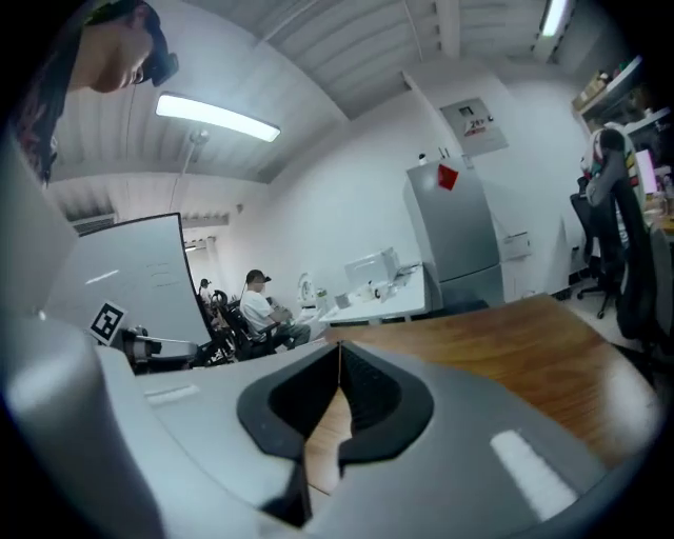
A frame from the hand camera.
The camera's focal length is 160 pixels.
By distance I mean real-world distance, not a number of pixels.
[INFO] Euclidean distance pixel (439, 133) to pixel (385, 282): 171.1 centimeters
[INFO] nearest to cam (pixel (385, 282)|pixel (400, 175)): pixel (385, 282)
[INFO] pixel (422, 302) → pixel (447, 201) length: 78.0 centimeters
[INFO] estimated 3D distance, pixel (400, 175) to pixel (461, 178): 76.9 centimeters
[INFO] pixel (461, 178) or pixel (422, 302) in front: pixel (422, 302)
